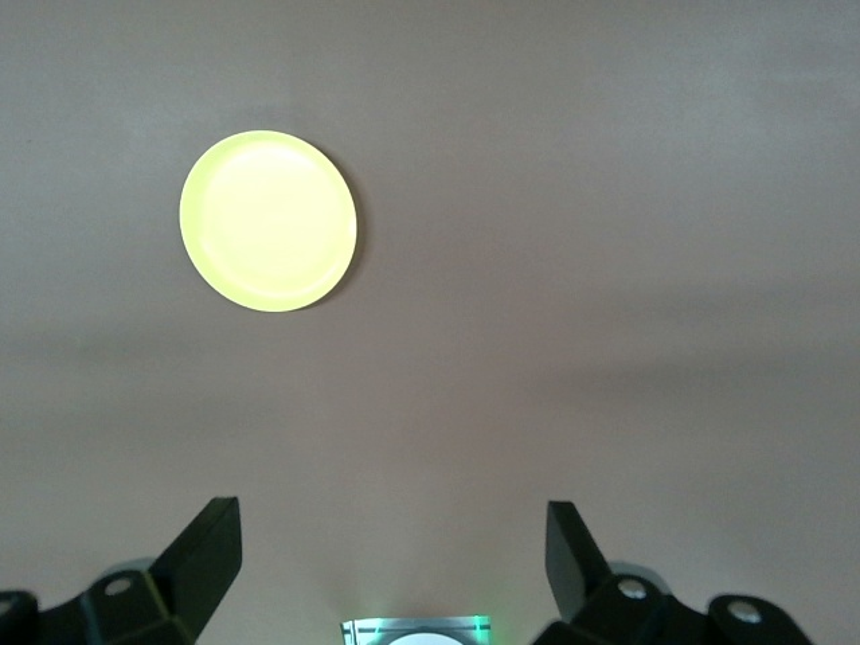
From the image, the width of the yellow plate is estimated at eighteen centimetres.
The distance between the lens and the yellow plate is fifty-five centimetres.
